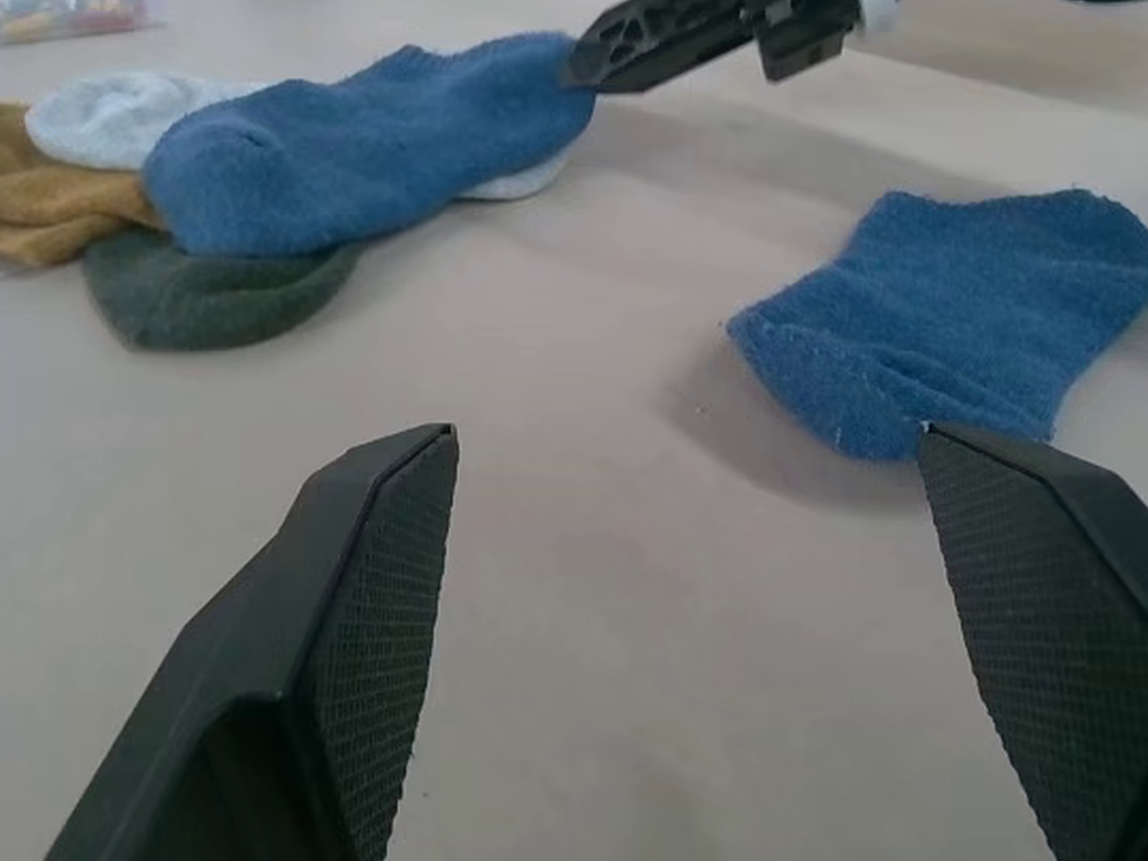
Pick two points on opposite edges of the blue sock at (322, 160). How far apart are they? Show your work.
Physical size ~ 15.7 cm
Edge pixels: (157, 206), (579, 90)
Apparent size = sqrt((579 - 157)**2 + (206 - 90)**2) = 438 px
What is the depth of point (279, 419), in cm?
21.0
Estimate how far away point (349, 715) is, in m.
0.066
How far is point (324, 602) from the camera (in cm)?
6.5
